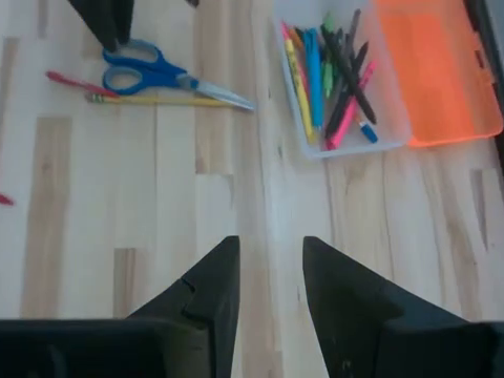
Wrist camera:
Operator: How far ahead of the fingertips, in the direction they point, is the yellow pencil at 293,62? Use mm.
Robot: 357mm
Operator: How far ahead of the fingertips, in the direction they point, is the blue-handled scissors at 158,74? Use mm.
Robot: 337mm
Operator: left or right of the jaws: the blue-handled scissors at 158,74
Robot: Left
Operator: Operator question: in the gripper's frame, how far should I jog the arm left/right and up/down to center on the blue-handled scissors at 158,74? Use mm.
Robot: 109mm to the left, 45mm up
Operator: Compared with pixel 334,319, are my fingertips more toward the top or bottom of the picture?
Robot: Top
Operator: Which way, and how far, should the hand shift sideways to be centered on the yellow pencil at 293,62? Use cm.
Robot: 5.6cm to the right
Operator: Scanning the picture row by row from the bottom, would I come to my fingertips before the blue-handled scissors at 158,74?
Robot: Yes
